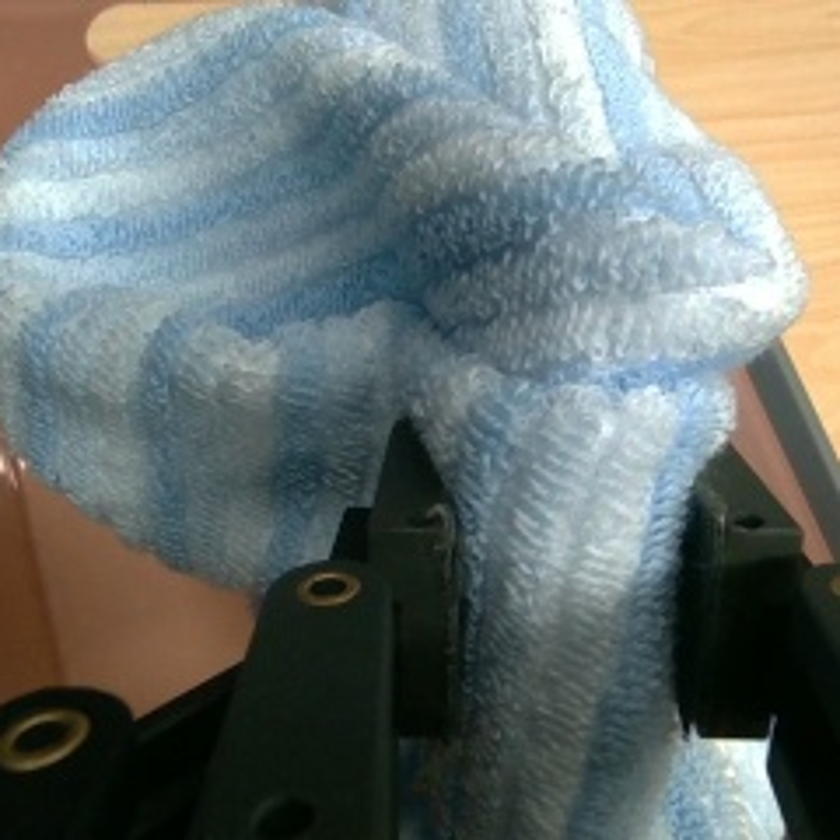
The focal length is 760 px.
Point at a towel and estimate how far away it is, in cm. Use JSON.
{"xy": [442, 295], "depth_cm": 8.9}
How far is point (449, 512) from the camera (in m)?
0.079
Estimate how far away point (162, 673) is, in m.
0.198
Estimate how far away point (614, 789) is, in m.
0.083
